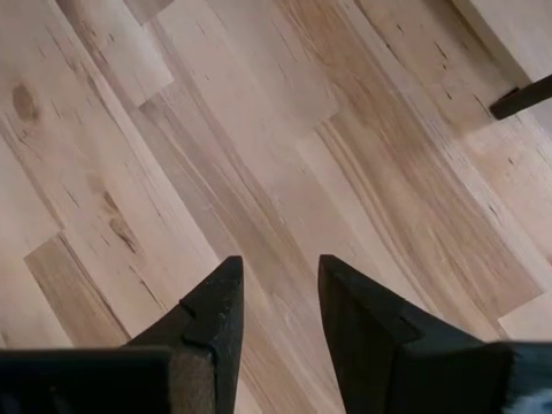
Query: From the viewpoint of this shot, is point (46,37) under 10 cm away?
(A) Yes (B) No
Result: B
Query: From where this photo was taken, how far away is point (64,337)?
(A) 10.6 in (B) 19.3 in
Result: A
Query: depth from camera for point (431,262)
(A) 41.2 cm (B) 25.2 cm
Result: B
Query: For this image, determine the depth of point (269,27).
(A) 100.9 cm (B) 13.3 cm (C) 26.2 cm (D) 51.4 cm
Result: C
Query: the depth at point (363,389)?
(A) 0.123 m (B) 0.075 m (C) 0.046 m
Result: B
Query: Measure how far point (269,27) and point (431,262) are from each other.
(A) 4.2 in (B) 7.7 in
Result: B
